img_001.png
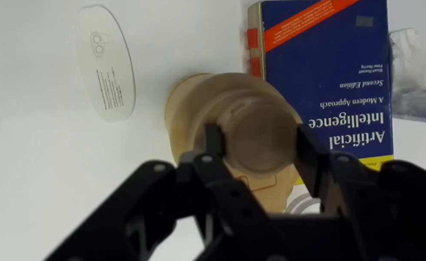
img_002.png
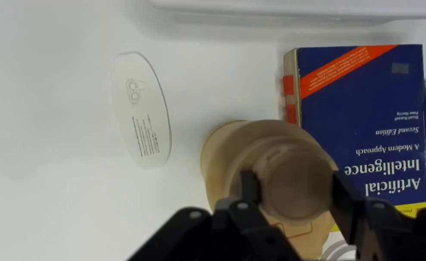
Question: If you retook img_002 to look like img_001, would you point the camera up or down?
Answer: down

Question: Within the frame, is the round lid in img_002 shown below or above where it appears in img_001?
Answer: below

